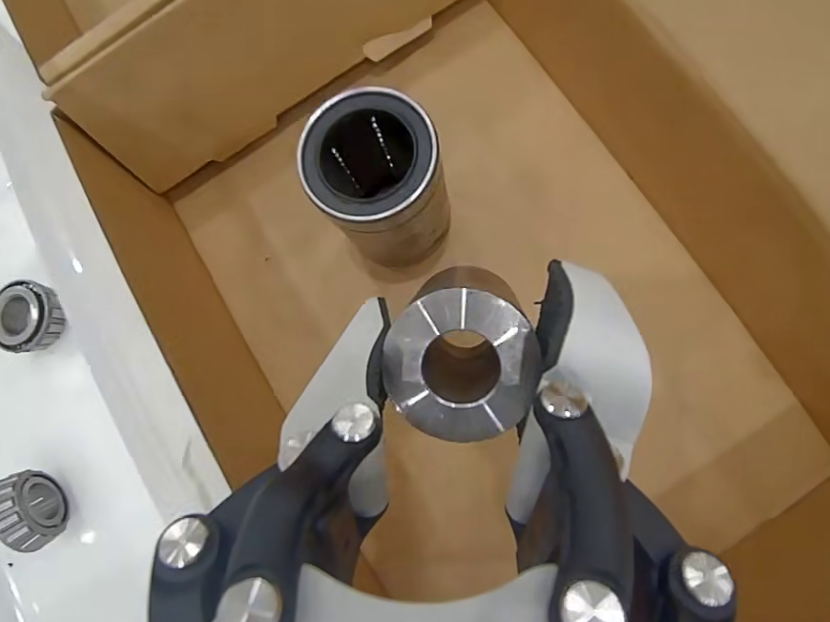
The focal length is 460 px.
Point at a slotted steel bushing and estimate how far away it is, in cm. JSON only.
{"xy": [459, 371], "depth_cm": 11.7}
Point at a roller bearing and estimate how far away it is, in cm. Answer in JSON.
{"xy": [28, 318], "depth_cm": 22.8}
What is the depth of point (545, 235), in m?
0.214
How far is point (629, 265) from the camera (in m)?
0.208
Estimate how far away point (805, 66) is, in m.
0.131
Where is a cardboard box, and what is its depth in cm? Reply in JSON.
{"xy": [703, 103], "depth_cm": 14.9}
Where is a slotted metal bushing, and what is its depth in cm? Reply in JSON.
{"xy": [459, 421], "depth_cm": 11.0}
